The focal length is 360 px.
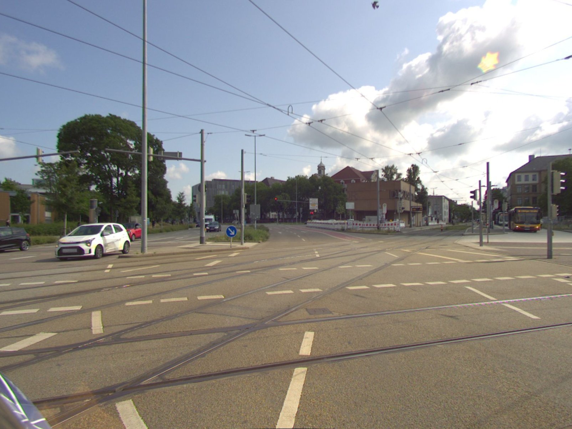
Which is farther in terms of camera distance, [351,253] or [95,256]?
[351,253]

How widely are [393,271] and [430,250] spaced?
9736 millimetres

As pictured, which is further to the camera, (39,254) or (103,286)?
(39,254)

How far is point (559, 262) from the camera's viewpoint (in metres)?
12.8

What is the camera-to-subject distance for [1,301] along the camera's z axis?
653cm

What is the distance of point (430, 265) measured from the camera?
40.8 ft

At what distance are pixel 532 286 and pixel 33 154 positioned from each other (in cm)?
2537

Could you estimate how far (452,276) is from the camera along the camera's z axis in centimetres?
962

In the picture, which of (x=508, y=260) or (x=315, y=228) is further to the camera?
(x=315, y=228)

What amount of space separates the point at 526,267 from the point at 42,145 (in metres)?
25.4

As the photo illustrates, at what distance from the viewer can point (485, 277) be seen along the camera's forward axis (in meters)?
9.40

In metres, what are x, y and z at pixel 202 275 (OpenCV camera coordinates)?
(-2.30, 1.63, 9.97)

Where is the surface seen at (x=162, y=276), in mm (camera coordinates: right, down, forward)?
(-3268, 1600, 9512)

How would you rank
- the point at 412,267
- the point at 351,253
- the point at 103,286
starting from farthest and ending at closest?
1. the point at 351,253
2. the point at 412,267
3. the point at 103,286

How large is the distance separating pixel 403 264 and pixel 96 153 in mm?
65088

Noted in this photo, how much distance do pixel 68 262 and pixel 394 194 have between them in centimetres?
5063

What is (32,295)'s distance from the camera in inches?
281

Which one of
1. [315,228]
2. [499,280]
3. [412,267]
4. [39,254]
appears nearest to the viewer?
[499,280]

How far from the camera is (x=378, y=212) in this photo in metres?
58.5

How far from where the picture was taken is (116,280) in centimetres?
894

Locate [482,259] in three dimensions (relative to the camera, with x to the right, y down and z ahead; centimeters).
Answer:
(783, 173, 1408)

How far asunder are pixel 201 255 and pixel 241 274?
20.1ft

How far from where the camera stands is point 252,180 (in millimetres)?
28626
